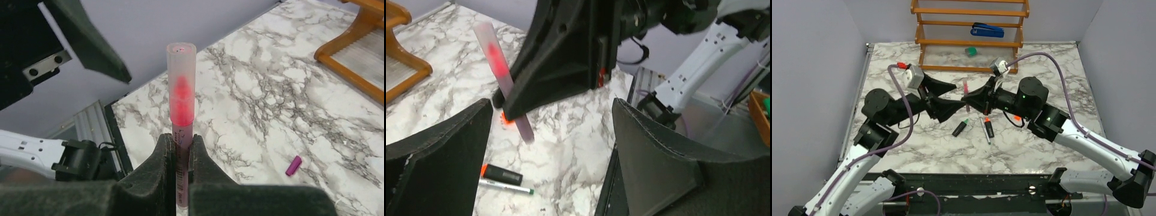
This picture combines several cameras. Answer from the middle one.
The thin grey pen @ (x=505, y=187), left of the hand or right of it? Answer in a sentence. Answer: Relative to the end effector, the thin grey pen @ (x=505, y=187) falls on the left.
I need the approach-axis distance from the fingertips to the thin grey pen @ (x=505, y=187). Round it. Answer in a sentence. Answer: The thin grey pen @ (x=505, y=187) lies ahead of the gripper tips, along the gripper axis, by 0.06 m.
